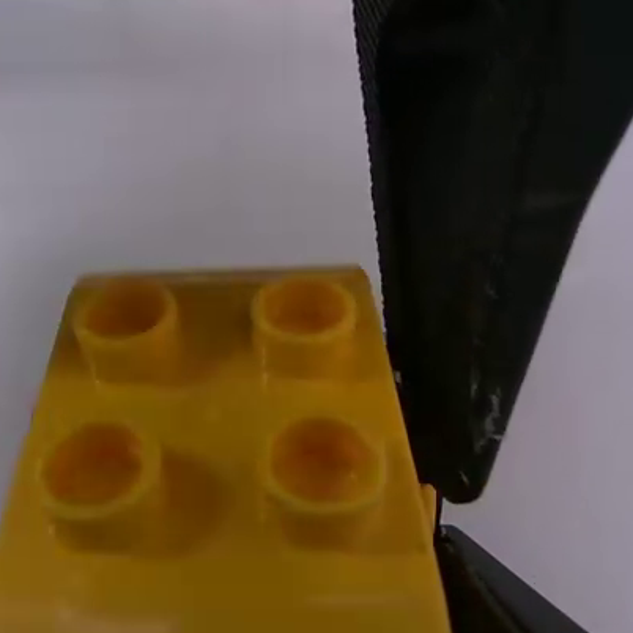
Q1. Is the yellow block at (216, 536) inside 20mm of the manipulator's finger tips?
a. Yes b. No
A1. b

